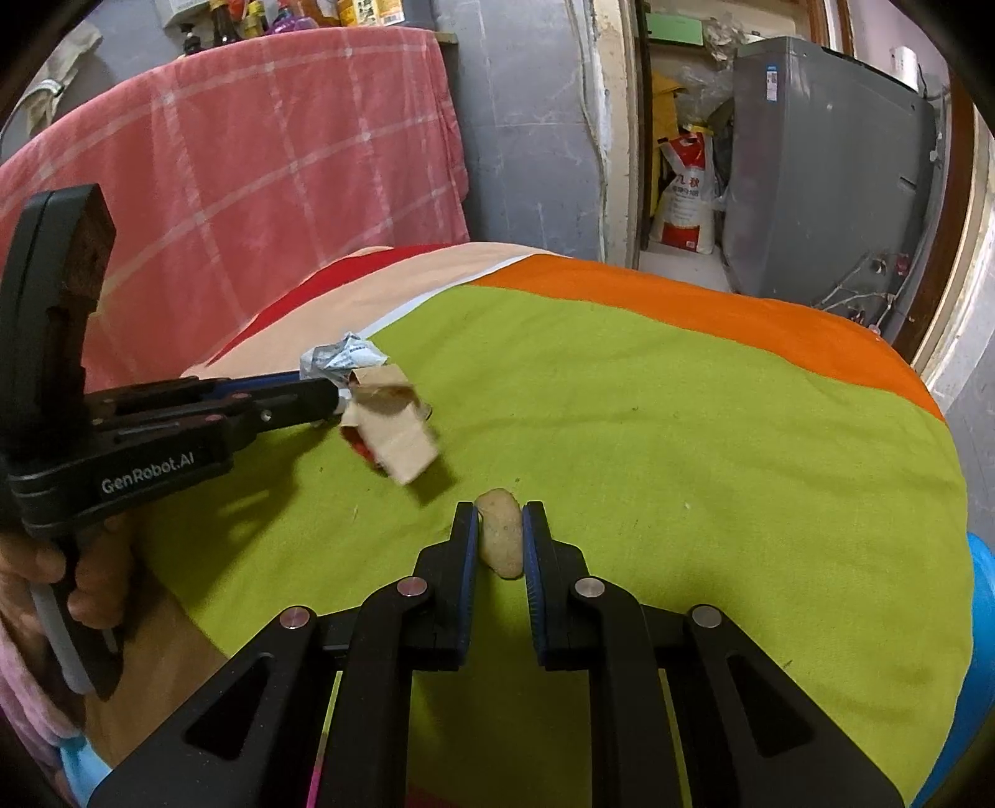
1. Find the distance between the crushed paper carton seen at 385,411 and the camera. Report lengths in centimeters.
13 cm
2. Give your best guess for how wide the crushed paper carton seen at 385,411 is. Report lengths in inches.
1 in
